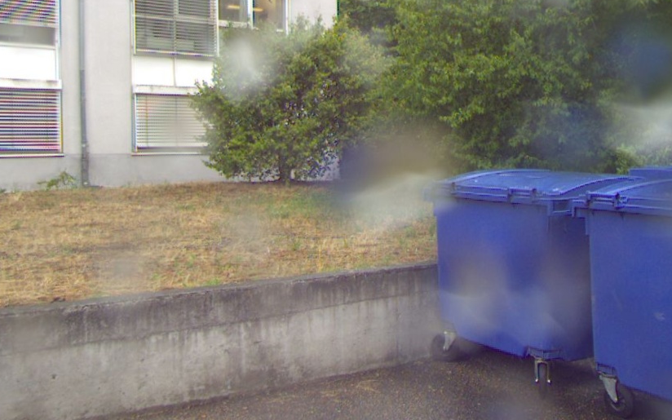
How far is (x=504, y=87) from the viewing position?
9908 millimetres

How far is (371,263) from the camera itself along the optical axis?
568 centimetres

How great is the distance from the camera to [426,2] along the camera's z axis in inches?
446

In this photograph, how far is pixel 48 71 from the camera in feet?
53.8

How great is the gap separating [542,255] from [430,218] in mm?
1004

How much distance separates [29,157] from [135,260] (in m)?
11.4

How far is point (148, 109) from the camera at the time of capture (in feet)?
58.6

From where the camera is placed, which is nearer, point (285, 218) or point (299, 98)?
point (285, 218)

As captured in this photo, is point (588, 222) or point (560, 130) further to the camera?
point (560, 130)

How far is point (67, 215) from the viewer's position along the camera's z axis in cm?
941

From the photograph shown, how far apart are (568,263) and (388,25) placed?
6655 millimetres

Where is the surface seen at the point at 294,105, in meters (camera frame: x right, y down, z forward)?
(-0.79, -1.87, 14.79)

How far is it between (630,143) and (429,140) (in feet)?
8.77

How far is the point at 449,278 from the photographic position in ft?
18.5

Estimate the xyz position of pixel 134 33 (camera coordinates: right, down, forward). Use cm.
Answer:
(-454, -383, 1778)

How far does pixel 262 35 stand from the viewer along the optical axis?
48.2ft

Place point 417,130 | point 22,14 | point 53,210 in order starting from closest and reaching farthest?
point 53,210 < point 417,130 < point 22,14

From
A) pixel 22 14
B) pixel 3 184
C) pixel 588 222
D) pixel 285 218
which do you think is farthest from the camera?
pixel 22 14

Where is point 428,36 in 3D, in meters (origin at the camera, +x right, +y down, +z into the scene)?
(1.23, -2.24, 10.66)

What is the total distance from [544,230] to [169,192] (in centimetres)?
908

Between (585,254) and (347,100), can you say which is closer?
(585,254)

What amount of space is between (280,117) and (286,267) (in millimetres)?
8738

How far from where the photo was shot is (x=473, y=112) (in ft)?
36.2
